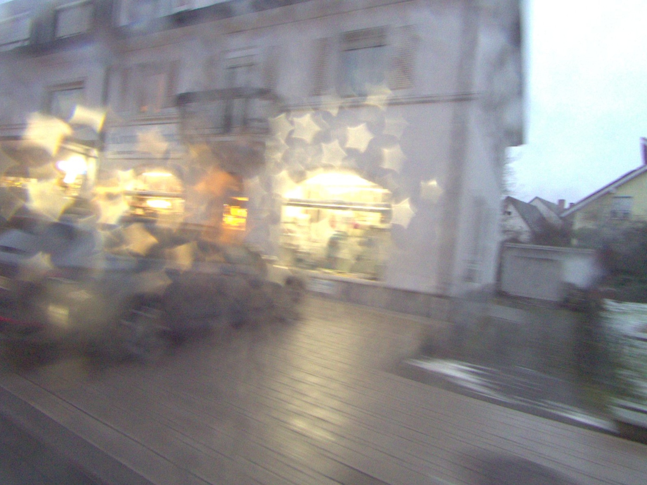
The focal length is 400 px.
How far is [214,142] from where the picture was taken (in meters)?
10.7

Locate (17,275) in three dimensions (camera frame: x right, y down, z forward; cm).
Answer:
(-279, 29, 370)

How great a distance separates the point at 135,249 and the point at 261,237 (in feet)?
21.2

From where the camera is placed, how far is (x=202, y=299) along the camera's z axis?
4933 millimetres

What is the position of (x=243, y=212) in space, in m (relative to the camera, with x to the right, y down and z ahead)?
(-2.19, -0.78, 11.03)

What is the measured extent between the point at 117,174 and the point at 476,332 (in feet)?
40.1

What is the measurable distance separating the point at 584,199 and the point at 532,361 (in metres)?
33.4

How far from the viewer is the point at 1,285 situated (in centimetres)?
376

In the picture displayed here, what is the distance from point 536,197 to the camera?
63.3 meters

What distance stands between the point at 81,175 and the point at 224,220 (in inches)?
246

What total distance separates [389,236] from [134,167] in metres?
8.99

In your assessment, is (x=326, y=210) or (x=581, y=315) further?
(x=581, y=315)

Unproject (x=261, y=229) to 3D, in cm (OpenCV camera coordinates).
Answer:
(-165, -33, 1075)

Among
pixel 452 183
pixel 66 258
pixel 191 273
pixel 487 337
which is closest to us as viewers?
pixel 66 258

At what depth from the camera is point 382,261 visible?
34.1 ft

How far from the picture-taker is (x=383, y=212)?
31.0 feet

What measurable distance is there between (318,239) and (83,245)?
8.00 meters

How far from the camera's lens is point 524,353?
899cm

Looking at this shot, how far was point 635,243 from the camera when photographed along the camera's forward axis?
78.5 ft

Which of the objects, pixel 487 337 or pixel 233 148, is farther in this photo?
pixel 233 148

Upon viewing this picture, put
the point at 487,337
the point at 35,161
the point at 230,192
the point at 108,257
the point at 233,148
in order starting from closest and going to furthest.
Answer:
the point at 108,257 → the point at 487,337 → the point at 233,148 → the point at 230,192 → the point at 35,161

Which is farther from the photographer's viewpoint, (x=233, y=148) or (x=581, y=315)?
(x=581, y=315)

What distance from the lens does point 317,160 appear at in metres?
10.1
